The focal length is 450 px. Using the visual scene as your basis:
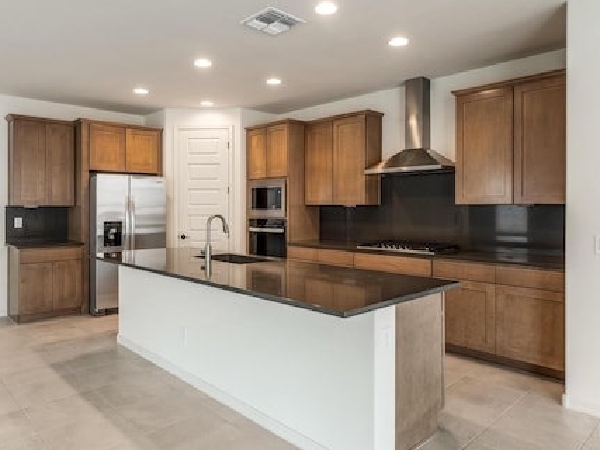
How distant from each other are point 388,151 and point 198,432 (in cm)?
363

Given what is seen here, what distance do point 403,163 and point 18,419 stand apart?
3732 mm

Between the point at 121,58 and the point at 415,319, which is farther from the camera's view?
the point at 121,58

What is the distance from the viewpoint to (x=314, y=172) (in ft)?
18.2

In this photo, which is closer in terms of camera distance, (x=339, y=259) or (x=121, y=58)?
(x=121, y=58)

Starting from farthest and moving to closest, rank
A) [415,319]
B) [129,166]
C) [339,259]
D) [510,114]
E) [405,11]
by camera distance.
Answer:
[129,166] → [339,259] → [510,114] → [405,11] → [415,319]

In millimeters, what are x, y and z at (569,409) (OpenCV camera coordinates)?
(1735, 1188, 2973)

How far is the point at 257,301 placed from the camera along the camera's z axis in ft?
9.01

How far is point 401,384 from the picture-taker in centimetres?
237

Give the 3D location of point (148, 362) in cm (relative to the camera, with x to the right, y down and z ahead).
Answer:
(-129, 116, 380)

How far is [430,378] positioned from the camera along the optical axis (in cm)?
261

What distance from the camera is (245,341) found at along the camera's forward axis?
2.85 meters

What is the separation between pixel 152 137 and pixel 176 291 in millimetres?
3164

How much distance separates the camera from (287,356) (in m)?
2.57

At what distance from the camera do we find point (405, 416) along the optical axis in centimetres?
240

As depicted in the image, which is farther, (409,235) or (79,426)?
(409,235)

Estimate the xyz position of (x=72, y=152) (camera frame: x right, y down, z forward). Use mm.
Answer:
(-2878, -915, 5585)

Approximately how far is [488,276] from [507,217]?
82 centimetres

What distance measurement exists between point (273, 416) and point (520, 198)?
104 inches

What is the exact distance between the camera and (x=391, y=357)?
226cm

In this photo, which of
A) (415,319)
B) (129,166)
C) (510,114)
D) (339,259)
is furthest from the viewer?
(129,166)

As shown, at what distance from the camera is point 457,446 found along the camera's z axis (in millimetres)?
2516

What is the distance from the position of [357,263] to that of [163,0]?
9.79 feet
